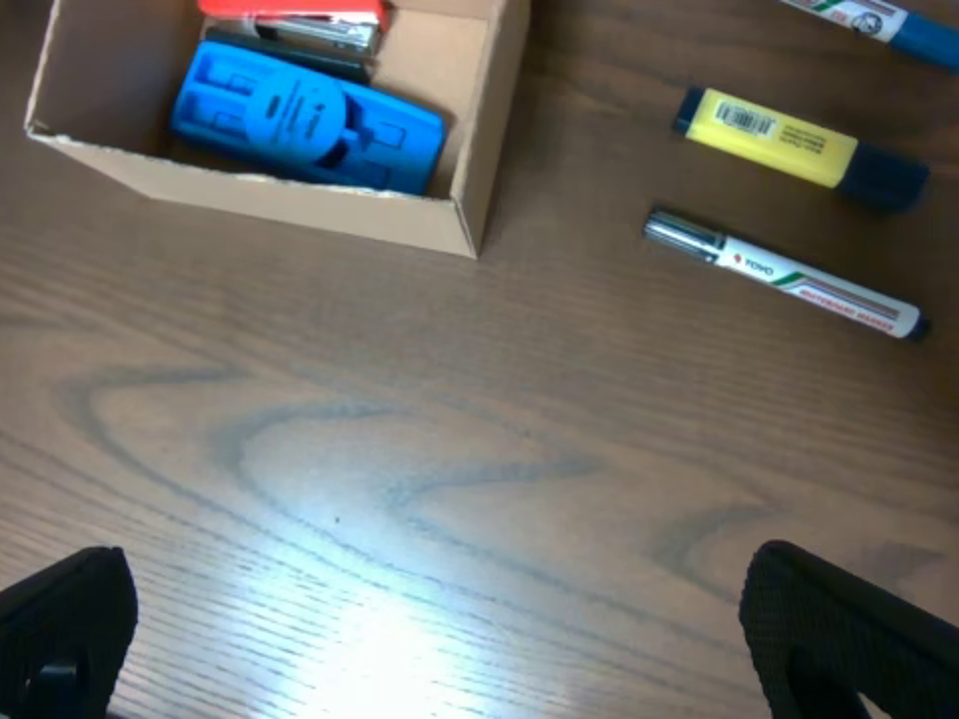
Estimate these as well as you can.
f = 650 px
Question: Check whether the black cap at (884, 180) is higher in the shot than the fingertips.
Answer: yes

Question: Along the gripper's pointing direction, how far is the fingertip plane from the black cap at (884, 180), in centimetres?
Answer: ~23.8 centimetres

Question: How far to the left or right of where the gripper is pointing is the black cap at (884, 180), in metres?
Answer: 0.210 metres to the right

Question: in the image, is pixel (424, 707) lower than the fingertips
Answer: yes

